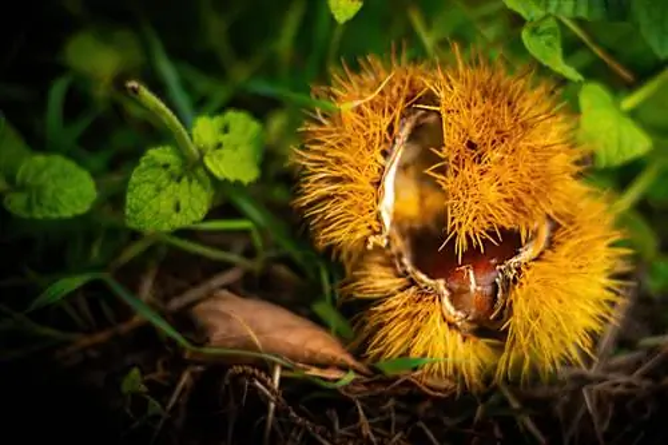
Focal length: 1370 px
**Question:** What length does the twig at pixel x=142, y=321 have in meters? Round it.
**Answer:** about 0.04 m

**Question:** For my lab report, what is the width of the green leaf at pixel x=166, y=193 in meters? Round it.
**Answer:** about 0.02 m

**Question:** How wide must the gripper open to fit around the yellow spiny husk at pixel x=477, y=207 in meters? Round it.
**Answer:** about 0.07 m

